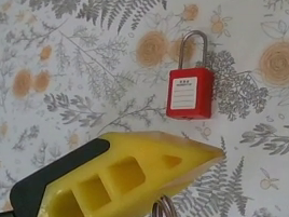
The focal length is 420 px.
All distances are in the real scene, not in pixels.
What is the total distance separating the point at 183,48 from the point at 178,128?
0.083 meters

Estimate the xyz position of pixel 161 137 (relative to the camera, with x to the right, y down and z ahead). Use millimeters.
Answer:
(6, 10, 142)

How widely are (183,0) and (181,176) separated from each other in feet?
1.084

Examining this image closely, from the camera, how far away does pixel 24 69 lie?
58.3 centimetres

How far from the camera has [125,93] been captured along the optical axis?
0.461 metres

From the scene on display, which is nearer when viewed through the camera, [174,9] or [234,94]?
[234,94]

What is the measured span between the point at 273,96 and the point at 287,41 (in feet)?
0.164

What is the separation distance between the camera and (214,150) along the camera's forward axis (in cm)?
13.8

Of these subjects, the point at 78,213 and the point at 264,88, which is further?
the point at 264,88

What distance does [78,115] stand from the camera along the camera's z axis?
1.641ft

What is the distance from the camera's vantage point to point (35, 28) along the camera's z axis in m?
0.588

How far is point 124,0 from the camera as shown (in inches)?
19.35

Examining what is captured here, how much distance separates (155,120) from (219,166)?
8.7 centimetres

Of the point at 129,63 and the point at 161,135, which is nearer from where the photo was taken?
the point at 161,135

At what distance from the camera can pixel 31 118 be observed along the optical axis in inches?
21.69

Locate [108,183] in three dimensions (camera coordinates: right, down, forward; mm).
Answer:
(-11, 24, 139)

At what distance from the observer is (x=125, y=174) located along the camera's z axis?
0.463ft
